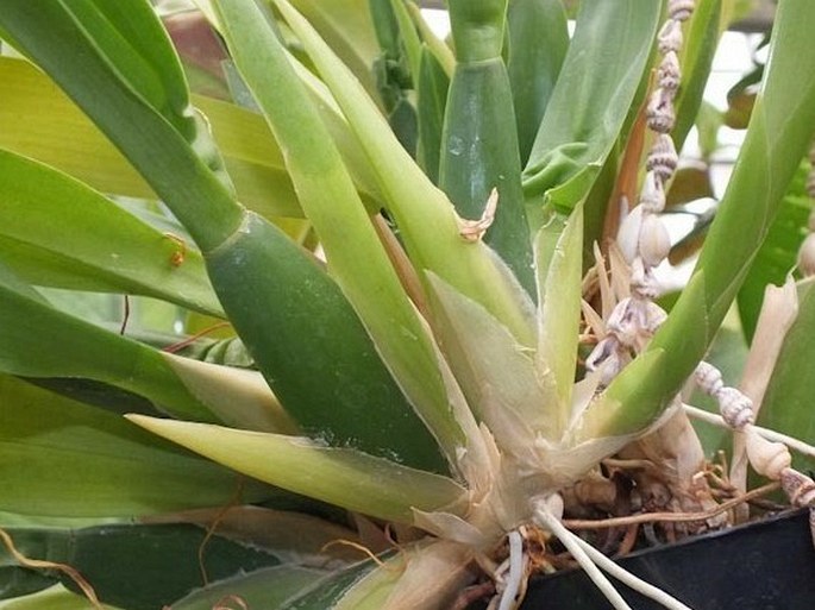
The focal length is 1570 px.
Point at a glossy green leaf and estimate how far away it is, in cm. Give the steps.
Pixel: (317, 470)
Endpoints: (129, 417), (459, 505)
Span in the image = √((459 - 129)² + (505 - 417)²) = 342 px
Actual span ≈ 10.5 cm
Distance = focal length · actual span / span in the image = 1570 · 10.5 / 342 = 48.2 cm
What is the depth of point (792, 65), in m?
0.464
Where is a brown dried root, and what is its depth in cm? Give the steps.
Pixel: (670, 515)
Endpoints: (568, 527), (779, 486)
Span in the image = √((779 - 568)² + (527 - 486)²) = 215 px
Actual span ≈ 6.5 cm
Distance = focal length · actual span / span in the image = 1570 · 6.5 / 215 = 47.5 cm
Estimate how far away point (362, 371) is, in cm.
47.9
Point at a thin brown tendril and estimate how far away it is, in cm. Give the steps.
Pixel: (214, 527)
Endpoints: (204, 585), (242, 477)
Span in the image = √((242 - 204)² + (585 - 477)²) = 114 px
Actual span ≈ 4.0 cm
Distance = focal length · actual span / span in the image = 1570 · 4.0 / 114 = 55.1 cm
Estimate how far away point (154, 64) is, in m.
0.469
